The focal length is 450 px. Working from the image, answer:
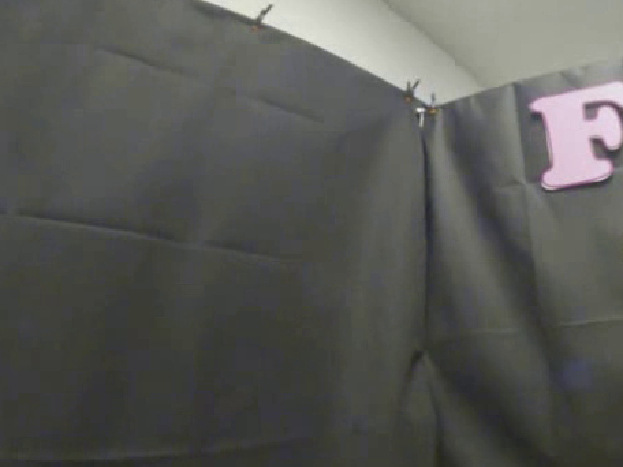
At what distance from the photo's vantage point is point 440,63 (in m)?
2.535

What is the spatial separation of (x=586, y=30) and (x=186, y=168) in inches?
101.28

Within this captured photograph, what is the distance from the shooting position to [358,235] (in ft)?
3.533

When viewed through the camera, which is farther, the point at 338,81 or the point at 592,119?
the point at 338,81

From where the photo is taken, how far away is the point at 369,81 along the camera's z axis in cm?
133.4

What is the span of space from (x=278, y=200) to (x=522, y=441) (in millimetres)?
849

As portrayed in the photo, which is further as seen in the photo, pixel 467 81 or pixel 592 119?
pixel 467 81

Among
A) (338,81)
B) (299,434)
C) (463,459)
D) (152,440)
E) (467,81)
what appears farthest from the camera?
(467,81)

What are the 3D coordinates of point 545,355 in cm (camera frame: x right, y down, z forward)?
(52.1, 31.6, 84.6)

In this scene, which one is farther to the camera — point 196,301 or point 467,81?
point 467,81

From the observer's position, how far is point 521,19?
2205mm

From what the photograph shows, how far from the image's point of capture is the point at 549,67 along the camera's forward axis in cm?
254.8

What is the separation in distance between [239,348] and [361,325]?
315 mm

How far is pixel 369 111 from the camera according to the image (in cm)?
128.4

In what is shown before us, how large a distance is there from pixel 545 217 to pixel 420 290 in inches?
15.71

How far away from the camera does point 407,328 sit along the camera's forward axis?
1056 mm

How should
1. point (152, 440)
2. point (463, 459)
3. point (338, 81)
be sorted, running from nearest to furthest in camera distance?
1. point (152, 440)
2. point (463, 459)
3. point (338, 81)

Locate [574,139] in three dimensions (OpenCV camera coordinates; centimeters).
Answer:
(65.9, -30.9, 97.8)

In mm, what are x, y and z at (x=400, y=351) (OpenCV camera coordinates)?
(210, 326, 1012)

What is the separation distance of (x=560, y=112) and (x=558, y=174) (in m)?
0.233

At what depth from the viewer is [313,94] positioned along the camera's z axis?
115.4 centimetres

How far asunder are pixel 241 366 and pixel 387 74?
1774mm

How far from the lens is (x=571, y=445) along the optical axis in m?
0.724
